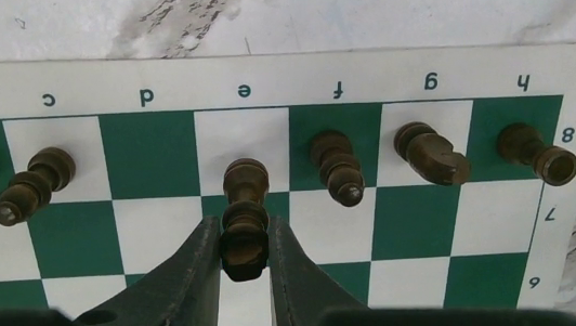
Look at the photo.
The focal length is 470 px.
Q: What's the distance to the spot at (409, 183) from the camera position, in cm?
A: 20.2 centimetres.
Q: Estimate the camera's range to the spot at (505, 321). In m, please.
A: 0.034 metres.
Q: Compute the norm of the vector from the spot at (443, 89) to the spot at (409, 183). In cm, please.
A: 4.1 centimetres.
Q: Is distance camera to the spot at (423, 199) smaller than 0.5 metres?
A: Yes.
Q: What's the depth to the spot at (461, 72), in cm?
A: 18.6 centimetres.
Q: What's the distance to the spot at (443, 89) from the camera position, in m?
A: 0.188 metres.
